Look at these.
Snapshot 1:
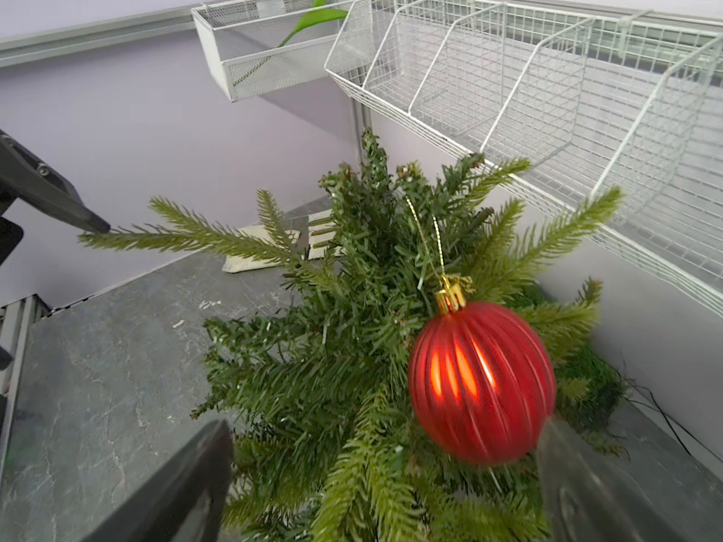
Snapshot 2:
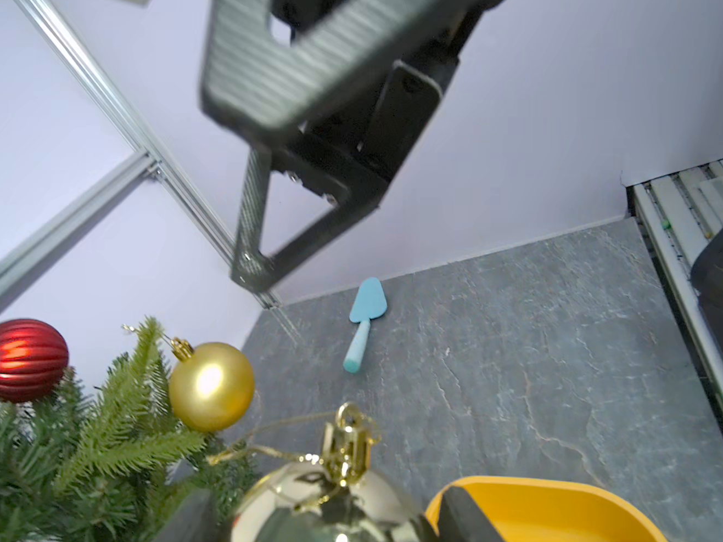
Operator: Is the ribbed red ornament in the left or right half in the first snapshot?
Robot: right
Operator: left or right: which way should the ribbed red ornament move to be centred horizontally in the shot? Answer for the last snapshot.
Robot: right
